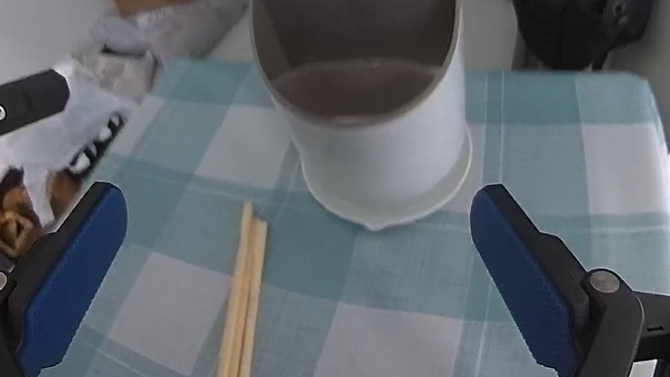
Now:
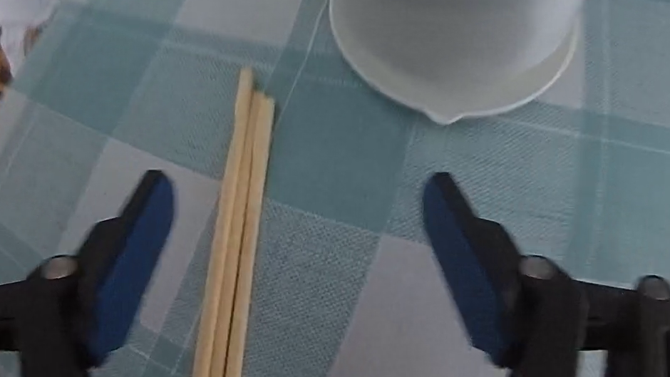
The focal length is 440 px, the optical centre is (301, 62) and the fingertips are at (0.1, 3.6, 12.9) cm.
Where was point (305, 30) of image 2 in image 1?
[287, 177]
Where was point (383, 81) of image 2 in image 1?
[336, 207]
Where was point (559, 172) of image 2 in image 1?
[461, 257]
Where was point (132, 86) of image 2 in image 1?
[166, 216]
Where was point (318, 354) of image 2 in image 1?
out of view
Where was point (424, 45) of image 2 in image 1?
[352, 183]
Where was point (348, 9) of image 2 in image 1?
[310, 166]
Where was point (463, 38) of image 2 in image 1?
[372, 176]
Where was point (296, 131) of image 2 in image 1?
[282, 241]
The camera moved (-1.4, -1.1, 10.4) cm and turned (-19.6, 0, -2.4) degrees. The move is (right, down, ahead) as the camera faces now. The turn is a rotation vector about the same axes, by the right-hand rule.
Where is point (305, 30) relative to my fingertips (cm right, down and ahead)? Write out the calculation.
In image 1: (287, 177)
Lens distortion: too large to triangulate
Depth by eye ≈ 21.9 cm
Right of the camera = (x - centre x) × depth / focal length = (305 - 301) × 21.9 / 440 = 0.2 cm
Down from the camera = (y - centre y) × depth / focal length = (30 - 62) × 21.9 / 440 = -1.6 cm
From the fingertips = (right, down, depth) - fingertips = (0.2, -1.6, 21.9) - (0.1, 3.6, 12.9) = (0.1, -5.2, 9.0) cm
Would the fingertips close on that exact spot? no
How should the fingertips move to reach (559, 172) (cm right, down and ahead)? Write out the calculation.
In image 1: (461, 257)
Lens distortion: too large to triangulate
Depth by eye ≈ 15.4 cm
Right of the camera ≈ 10.6 cm
Down from the camera ≈ 4.5 cm
From the fingertips = (right, down, depth) - fingertips = (10.6, 4.5, 15.4) - (0.1, 3.6, 12.9) = (10.5, 0.9, 2.5) cm
Would the fingertips close on that exact spot? no
